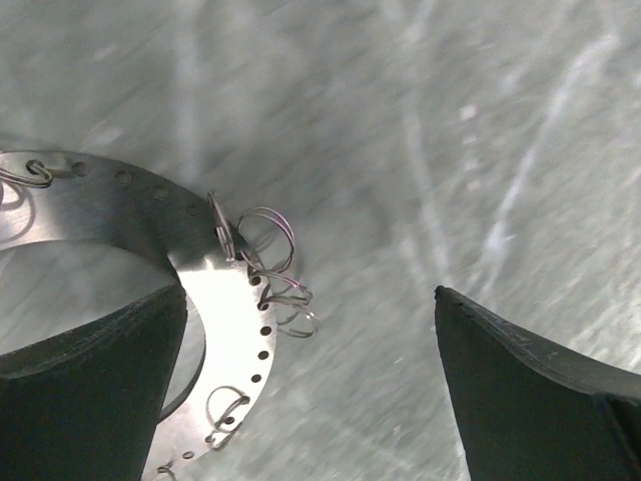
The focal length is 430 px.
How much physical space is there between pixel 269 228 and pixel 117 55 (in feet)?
0.228

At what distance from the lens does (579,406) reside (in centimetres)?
6.3

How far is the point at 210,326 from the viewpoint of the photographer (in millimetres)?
160

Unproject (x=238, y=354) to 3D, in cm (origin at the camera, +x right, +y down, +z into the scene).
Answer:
(-3.2, 4.4, 16.9)

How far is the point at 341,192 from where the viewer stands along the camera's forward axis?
15.7 centimetres

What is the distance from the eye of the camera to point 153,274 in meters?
0.147

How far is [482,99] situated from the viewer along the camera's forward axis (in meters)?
0.159

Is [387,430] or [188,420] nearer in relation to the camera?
[188,420]

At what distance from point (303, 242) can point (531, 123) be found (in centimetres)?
10.2

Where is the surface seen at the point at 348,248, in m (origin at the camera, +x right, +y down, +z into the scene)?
(0.011, 0.003, 0.167)

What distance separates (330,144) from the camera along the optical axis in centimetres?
14.8

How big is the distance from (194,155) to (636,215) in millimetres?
211

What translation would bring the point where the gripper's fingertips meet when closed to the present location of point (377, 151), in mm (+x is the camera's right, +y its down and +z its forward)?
(25, -50, 5)

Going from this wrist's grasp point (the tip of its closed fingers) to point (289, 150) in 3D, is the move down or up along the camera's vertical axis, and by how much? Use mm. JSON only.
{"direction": "up", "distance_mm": 48}

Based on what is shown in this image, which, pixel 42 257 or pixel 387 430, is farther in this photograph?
pixel 387 430

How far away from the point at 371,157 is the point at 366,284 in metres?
0.052

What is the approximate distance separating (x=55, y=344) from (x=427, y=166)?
130 mm

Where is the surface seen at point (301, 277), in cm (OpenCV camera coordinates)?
(-0.7, 1.4, 16.6)

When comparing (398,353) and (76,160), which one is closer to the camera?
(76,160)

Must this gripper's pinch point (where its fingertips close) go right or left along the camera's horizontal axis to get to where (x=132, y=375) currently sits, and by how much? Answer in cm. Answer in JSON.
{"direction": "left", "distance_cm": 4.4}

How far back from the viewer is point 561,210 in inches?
7.62

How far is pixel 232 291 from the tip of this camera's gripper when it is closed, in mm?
28

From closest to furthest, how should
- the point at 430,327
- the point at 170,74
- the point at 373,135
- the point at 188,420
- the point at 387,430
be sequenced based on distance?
1. the point at 170,74
2. the point at 373,135
3. the point at 188,420
4. the point at 430,327
5. the point at 387,430

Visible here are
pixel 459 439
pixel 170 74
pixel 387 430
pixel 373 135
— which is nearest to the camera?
pixel 170 74

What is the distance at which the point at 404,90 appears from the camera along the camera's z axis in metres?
0.148

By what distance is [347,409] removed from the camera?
20.3 centimetres
